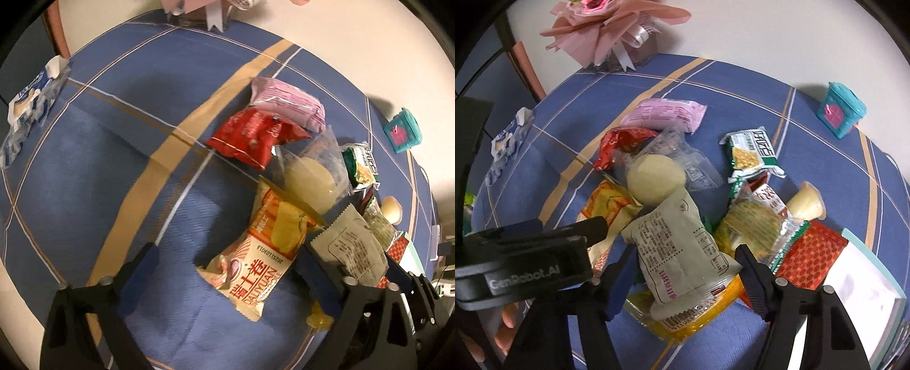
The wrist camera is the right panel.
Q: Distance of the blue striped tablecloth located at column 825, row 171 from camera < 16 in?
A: Yes
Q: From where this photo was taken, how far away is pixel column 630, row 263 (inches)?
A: 3.7 in
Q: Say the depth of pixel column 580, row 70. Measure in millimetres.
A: 390 mm
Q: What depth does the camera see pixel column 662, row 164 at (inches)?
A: 6.0 in
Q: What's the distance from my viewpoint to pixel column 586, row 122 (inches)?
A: 9.7 in
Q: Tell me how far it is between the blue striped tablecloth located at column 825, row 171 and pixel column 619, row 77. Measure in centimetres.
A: 44.4 cm
